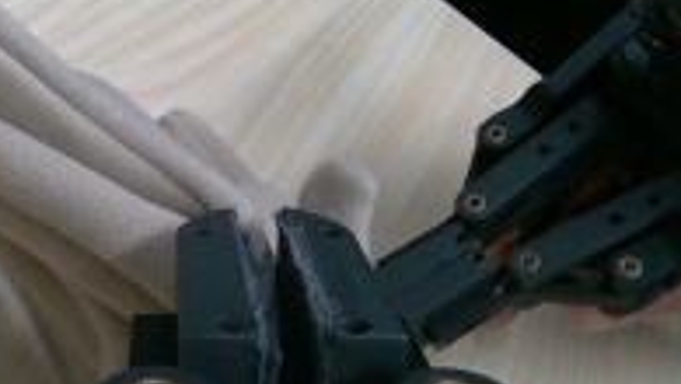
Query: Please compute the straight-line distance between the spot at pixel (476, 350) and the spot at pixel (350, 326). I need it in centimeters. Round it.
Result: Somewhere around 18 cm.
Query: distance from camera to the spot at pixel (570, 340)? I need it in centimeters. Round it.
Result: 29 cm, roughly.
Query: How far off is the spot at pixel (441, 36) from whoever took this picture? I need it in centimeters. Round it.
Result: Approximately 41 cm.
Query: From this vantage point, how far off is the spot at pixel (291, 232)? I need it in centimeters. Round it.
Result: I'd estimate 10 cm.
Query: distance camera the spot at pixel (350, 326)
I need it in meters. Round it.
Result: Close to 0.08 m.
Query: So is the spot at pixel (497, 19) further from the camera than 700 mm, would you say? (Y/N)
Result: N.
